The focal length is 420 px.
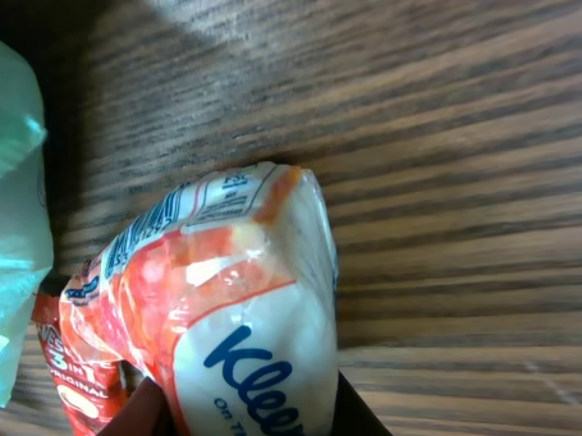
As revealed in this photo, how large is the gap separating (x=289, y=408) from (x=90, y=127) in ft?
0.217

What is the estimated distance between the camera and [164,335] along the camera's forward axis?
6.2cm

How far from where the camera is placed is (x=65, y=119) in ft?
0.271

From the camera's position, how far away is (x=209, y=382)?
6.0 centimetres

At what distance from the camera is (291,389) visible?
61 mm

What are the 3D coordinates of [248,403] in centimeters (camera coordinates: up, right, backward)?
(-2.7, -0.6, -6.1)

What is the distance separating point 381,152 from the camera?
2.76 inches

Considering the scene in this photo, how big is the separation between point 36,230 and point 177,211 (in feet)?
0.108

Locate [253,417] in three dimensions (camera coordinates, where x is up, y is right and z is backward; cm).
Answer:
(-3.0, -0.6, -6.2)

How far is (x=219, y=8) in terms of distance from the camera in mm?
63

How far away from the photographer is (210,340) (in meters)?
0.058

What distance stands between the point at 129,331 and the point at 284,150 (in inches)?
1.63

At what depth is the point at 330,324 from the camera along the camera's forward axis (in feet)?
0.205

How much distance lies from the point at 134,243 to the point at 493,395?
0.084 m

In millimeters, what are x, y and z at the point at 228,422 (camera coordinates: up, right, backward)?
(-32, -10, -63)

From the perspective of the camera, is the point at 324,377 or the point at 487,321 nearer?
the point at 324,377

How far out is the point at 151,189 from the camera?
88mm

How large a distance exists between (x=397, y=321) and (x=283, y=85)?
55mm

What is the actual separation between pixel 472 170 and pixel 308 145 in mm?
26

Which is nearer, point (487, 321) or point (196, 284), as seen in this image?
point (196, 284)
